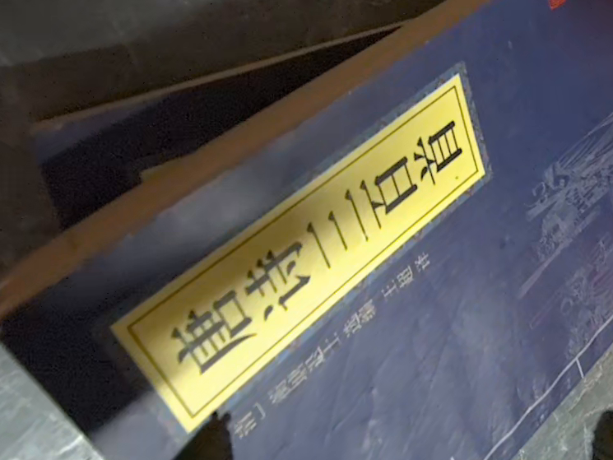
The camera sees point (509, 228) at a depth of 15 centimetres.
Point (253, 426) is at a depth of 13 centimetres.
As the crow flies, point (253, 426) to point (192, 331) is 3 centimetres.
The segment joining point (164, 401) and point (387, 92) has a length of 7 centimetres.
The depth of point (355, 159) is 12 centimetres.
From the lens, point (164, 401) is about 12 centimetres away.
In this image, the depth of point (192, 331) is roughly 12 centimetres.
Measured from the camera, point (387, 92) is 12 centimetres away.
